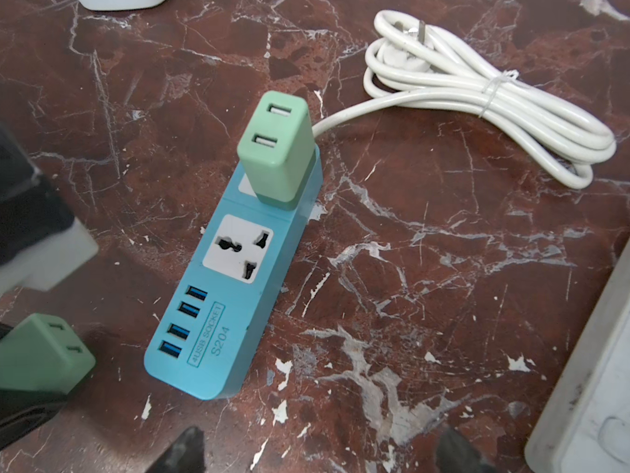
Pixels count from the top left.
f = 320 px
From this vantage point, how far off is the pale green plug at (277, 146) in centimeters? Return JSON.
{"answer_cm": 15.4}

The pale green plug at (277, 146) — how wide is it in reality in centimeters? Return JSON.
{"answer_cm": 4.4}

In the actual world, the pale green plug at (277, 146) is how far from the blue power strip at (202, 348) in centimeters? Return JSON.
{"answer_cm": 10.7}

